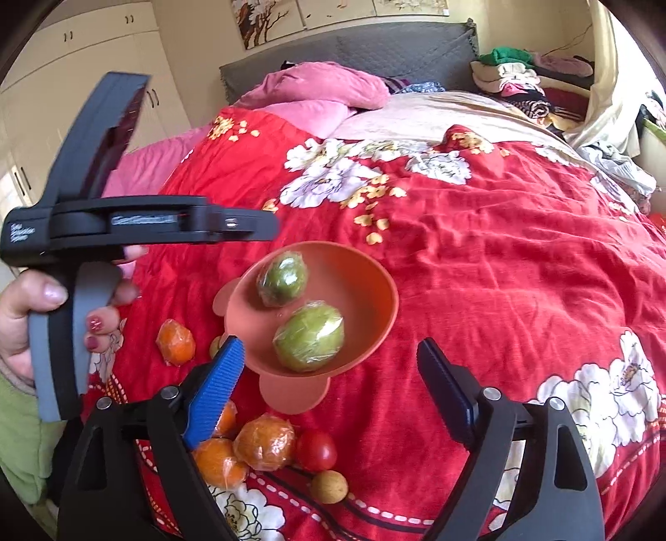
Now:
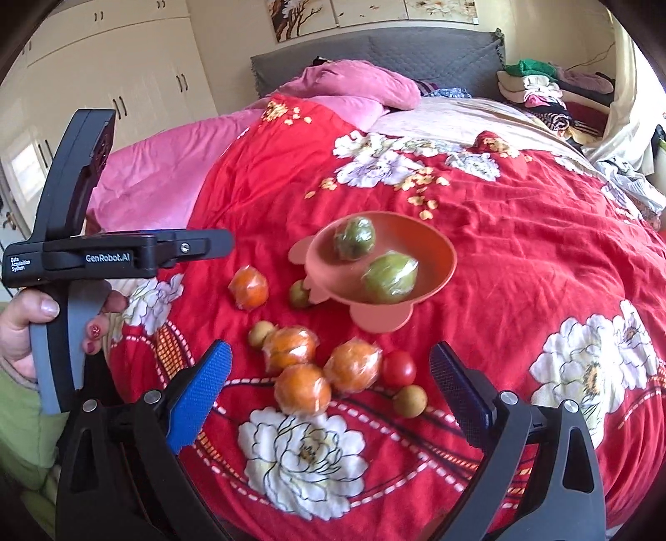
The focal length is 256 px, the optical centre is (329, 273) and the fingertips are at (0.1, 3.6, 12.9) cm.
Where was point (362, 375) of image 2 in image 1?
[269, 460]
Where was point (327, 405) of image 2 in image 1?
[244, 479]
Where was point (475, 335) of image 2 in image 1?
[416, 411]
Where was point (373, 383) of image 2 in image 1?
[286, 465]
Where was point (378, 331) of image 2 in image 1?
[286, 412]
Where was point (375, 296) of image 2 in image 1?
[289, 364]
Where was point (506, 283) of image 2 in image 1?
[467, 333]
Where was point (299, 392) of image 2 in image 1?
[206, 472]
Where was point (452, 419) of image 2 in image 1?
[376, 510]
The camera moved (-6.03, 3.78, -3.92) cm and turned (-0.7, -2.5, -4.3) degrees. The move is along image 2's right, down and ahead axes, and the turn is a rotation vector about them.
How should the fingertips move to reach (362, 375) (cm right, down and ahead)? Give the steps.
Match in image 1: (269, 460)
Lens distortion: too large to triangulate
Depth by eye ~ 16.1 cm
Right of the camera ~ 2.2 cm
Down from the camera ~ 6.8 cm
Offset = (right, down, depth) - fingertips = (2.2, 6.8, 16.1) - (0.1, 3.6, 12.9) = (2.1, 3.2, 3.2) cm
Between the fingers? no
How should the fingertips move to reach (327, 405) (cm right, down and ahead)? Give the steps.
Match in image 1: (244, 479)
Lens distortion: too large to triangulate
Depth by eye ~ 16.0 cm
Right of the camera ~ -0.2 cm
Down from the camera ~ 9.1 cm
Offset = (right, down, depth) - fingertips = (-0.2, 9.1, 16.0) - (0.1, 3.6, 12.9) = (-0.3, 5.5, 3.1) cm
Between the fingers? no
